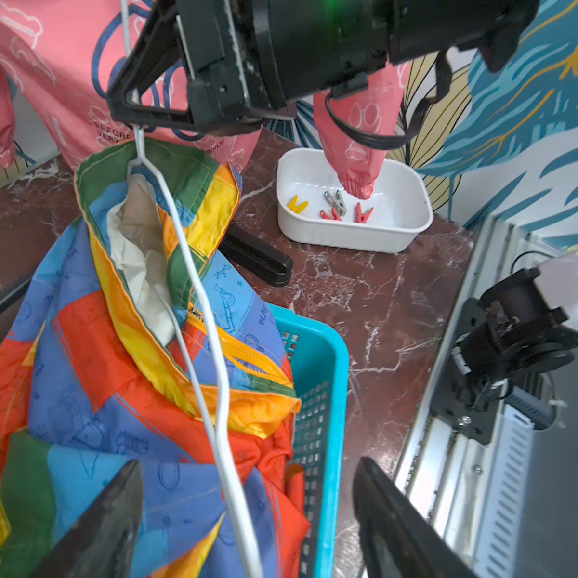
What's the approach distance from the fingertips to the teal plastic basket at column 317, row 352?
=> around 21.6 cm
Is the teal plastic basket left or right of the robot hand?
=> right
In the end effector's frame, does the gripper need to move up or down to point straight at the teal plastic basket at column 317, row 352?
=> down
